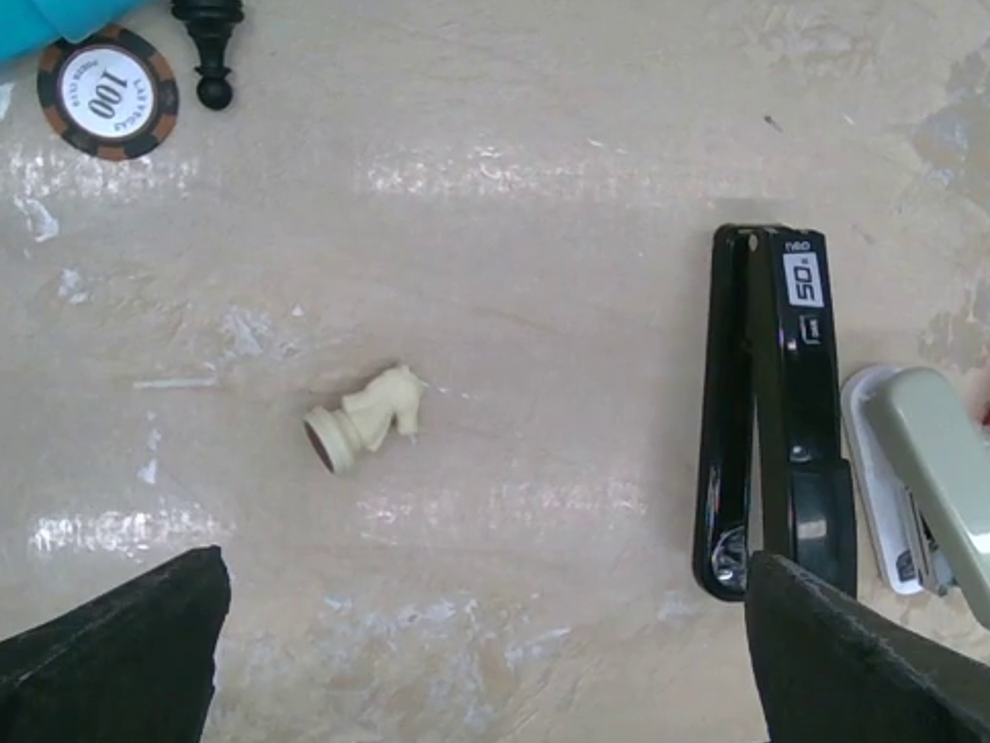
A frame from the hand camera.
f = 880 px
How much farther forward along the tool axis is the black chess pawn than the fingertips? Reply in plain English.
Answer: 18.3 cm along the approach axis.
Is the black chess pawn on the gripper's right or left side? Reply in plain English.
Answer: It's left for the black chess pawn.
